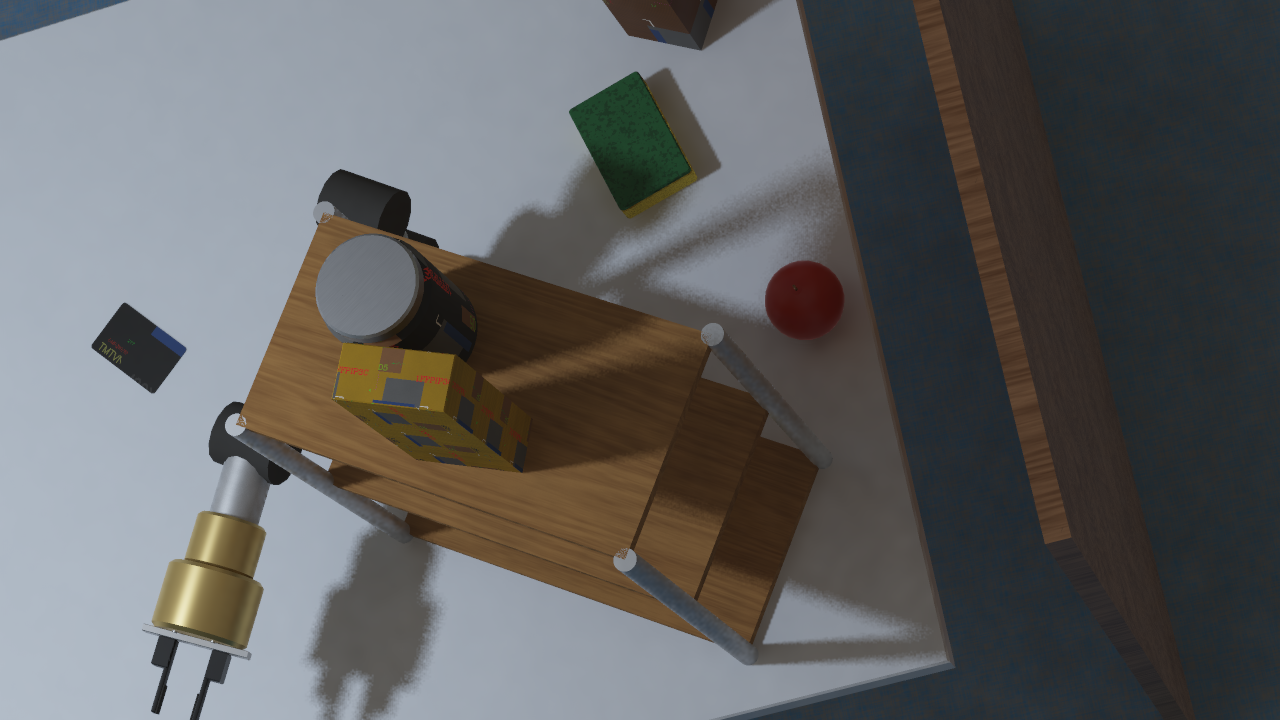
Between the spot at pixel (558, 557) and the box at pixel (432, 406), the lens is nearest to the box at pixel (432, 406).
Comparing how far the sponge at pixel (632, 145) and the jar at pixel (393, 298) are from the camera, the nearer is the jar.
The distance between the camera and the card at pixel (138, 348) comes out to 2.88 m.
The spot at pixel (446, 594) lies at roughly 2.73 m from the camera.
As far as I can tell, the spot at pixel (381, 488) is 2.56 m from the camera.
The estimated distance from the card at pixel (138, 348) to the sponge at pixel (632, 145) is 0.52 m.
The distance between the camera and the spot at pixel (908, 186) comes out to 3.36 m.
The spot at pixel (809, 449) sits 2.60 m from the camera.
